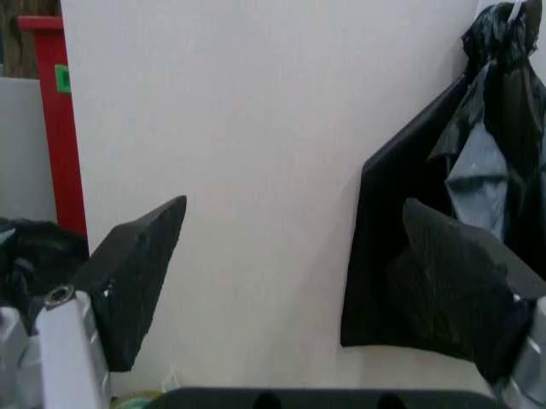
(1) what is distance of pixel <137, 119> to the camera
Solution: Approx. 43.0 centimetres
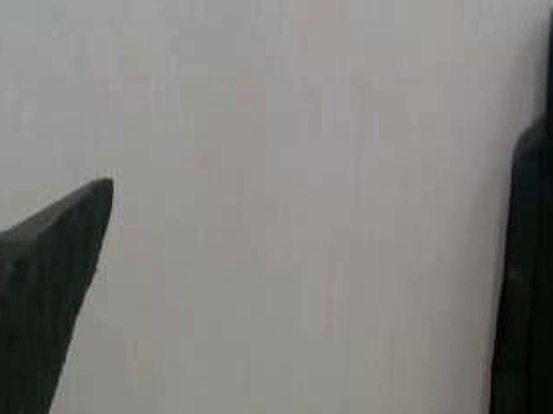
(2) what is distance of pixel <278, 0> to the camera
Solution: Approx. 41.9 centimetres
